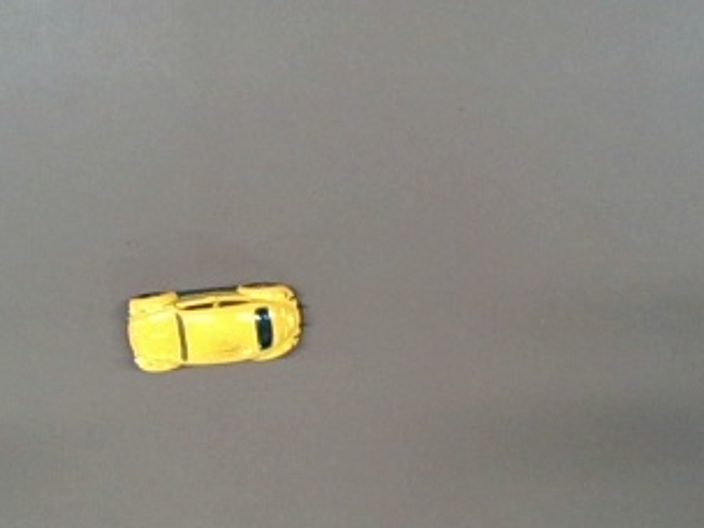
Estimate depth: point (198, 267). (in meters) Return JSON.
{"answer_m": 0.556}

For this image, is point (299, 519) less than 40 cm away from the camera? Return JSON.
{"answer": false}

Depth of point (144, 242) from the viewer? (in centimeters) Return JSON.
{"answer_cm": 55.3}

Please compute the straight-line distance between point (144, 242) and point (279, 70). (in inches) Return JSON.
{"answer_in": 5.3}

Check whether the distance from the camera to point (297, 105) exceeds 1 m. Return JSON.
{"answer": false}

